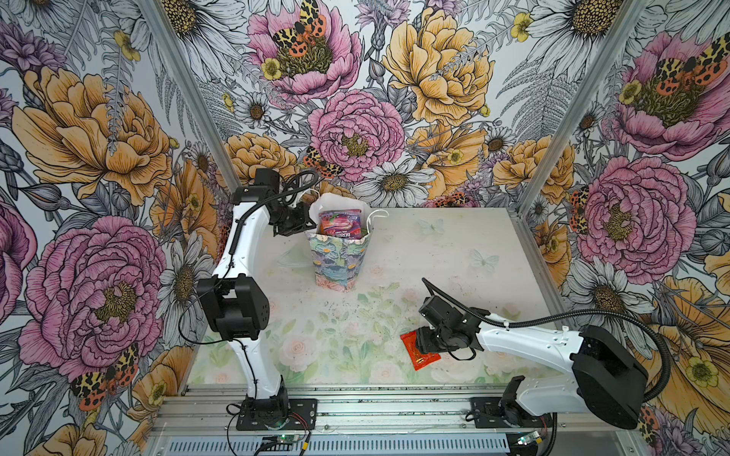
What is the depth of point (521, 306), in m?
0.957
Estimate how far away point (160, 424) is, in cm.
75.1
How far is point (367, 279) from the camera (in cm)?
101.3
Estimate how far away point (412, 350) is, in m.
0.856
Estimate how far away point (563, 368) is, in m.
0.473
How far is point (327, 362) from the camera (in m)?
0.845
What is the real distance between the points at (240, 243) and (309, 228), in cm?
28.4
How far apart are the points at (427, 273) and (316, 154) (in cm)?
59.7
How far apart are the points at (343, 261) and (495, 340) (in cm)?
46.1
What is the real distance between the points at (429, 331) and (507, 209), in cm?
75.5
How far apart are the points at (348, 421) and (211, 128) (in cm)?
98.7
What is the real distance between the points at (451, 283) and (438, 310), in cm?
36.5
